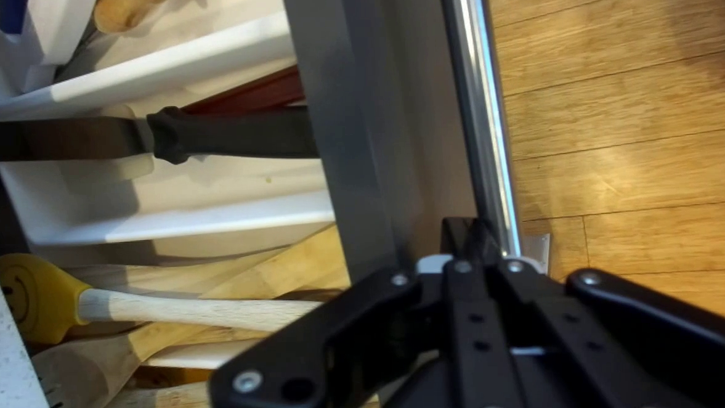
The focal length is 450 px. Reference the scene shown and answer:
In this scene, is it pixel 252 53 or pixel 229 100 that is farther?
pixel 229 100

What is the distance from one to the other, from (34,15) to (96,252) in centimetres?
16.4

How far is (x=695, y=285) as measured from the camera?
886 mm

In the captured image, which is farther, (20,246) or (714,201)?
(714,201)

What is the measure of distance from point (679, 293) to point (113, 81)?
3.423 ft

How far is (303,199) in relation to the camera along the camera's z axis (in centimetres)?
27.7

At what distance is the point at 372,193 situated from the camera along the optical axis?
144 mm

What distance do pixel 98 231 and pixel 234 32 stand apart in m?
0.184

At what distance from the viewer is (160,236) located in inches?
11.83

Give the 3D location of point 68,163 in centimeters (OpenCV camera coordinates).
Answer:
(-20.7, -2.9, 32.5)

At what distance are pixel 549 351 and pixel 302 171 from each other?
21.4 cm

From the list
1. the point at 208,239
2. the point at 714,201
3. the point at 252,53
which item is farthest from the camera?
the point at 714,201

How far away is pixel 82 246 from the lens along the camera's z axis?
0.333m

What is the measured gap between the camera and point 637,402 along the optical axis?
0.231 ft

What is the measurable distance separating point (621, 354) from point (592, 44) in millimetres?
927

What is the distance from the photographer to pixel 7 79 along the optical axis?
0.996 ft

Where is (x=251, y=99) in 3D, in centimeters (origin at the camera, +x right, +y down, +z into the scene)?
(-6.5, -6.1, 26.8)

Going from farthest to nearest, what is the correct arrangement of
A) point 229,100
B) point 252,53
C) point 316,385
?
point 229,100 → point 252,53 → point 316,385

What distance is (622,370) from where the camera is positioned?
0.258ft

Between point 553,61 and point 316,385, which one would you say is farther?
point 553,61

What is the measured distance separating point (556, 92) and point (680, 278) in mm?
451

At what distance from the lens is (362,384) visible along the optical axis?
111 millimetres

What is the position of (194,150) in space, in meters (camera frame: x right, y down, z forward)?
(-0.106, -0.034, 0.291)
